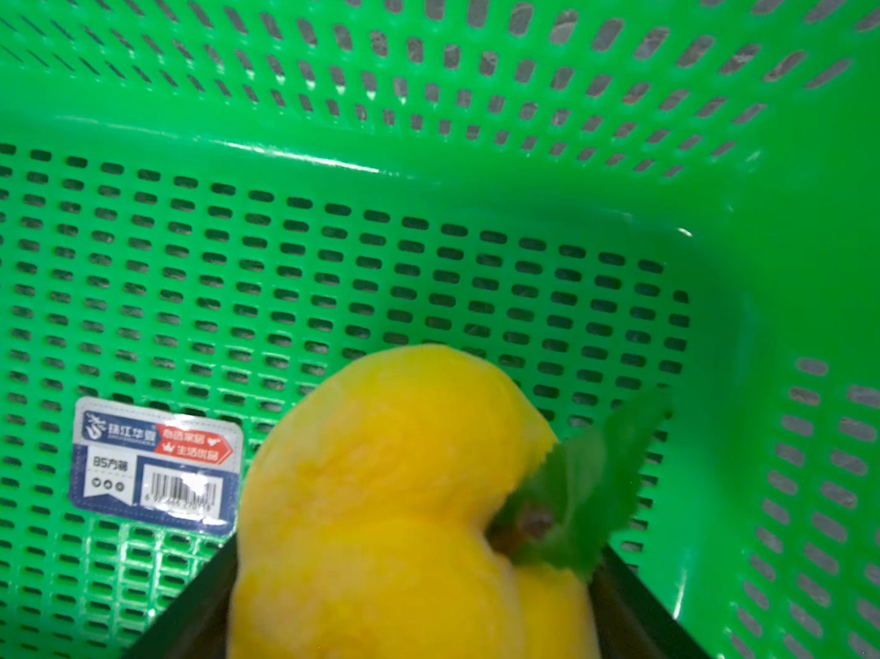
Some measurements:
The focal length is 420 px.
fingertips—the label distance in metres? 0.088
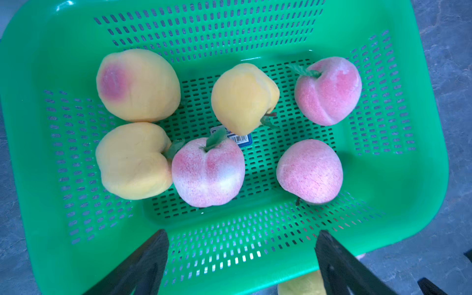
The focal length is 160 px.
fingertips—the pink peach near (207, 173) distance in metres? 0.073
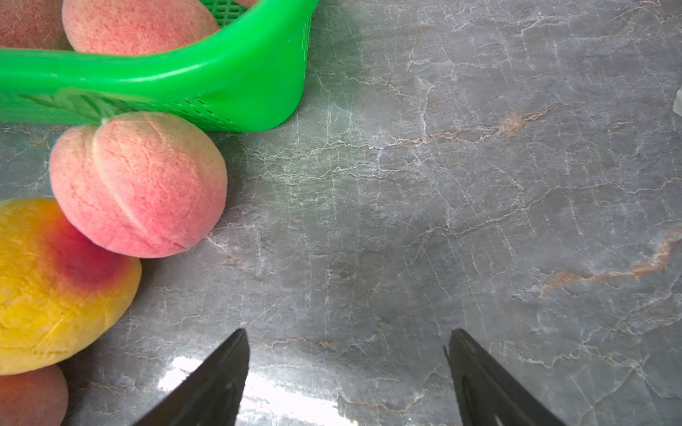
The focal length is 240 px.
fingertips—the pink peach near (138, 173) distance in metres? 0.117
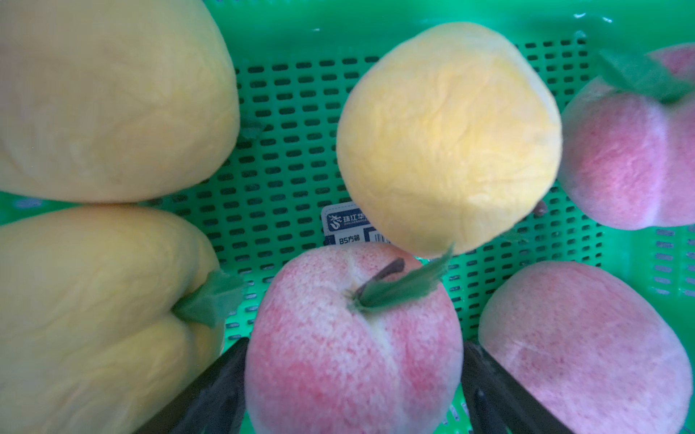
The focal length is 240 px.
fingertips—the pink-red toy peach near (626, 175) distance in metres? 0.130
